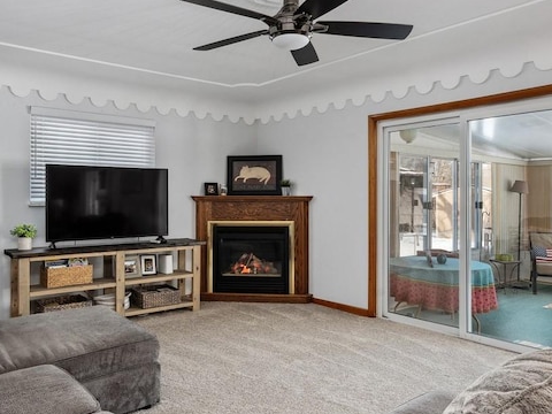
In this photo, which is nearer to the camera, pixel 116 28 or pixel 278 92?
pixel 116 28

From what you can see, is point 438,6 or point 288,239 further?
point 288,239

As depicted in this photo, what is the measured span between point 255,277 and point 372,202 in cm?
158

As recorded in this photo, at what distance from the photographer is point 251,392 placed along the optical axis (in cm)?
279

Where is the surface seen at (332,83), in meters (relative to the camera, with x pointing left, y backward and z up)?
(-0.58, -4.71, 1.27)

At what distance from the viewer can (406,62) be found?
398 cm

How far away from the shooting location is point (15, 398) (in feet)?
5.57

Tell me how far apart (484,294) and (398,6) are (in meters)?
2.45

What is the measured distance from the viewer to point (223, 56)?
387 centimetres

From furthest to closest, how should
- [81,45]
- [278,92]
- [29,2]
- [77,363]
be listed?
[278,92] → [81,45] → [29,2] → [77,363]

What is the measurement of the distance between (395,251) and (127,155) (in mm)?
2898

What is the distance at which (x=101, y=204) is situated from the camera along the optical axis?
4231 millimetres

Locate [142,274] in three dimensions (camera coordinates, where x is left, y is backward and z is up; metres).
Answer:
(1.33, -4.48, -0.67)

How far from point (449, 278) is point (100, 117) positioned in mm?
3642

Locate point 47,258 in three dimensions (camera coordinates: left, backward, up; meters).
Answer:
(1.93, -3.77, -0.43)

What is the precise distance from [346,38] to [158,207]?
247 centimetres

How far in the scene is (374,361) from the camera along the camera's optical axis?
336 cm

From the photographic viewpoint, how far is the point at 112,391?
2339 millimetres

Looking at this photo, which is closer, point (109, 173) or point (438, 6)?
point (438, 6)

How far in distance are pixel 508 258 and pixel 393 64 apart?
187cm

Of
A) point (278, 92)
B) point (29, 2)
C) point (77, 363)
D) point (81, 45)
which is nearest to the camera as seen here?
point (77, 363)

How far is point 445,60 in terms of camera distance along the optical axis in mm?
3893

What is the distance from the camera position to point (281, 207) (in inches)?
206
